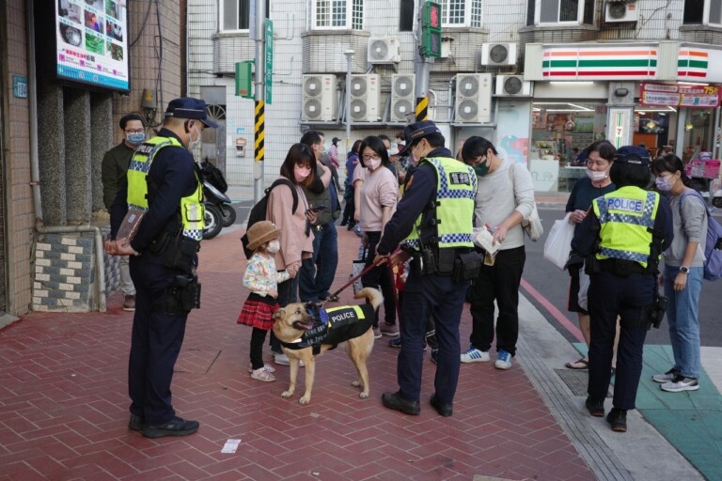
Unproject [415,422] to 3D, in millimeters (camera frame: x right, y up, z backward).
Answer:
(369, -1243, -5098)

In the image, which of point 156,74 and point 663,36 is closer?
point 156,74

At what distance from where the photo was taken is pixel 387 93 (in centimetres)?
2278

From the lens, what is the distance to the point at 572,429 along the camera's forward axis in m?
5.07

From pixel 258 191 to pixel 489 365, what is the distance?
8.97 m

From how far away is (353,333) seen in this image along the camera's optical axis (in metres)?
5.36

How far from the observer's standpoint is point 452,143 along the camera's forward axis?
22984 mm

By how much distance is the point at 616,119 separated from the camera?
21.9 m

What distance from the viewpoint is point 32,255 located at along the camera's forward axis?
738 centimetres

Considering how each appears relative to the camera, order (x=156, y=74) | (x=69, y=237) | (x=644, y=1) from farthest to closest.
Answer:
1. (x=644, y=1)
2. (x=156, y=74)
3. (x=69, y=237)

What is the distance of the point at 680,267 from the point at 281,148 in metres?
18.6

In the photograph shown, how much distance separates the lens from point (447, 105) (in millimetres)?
22547

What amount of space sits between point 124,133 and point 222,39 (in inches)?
663

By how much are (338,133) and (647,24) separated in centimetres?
958

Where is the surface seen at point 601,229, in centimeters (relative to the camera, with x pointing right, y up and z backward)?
(163, 7, -507)

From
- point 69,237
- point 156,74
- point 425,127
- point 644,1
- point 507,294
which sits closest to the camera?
point 425,127

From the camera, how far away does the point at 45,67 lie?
294 inches

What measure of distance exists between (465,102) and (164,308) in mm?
18595

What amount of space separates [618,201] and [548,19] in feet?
60.7

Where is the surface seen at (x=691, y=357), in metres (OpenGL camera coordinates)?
(2.59, -0.92, -5.84)

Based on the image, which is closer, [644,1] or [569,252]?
[569,252]

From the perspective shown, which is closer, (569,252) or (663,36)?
(569,252)

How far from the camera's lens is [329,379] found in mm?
5938
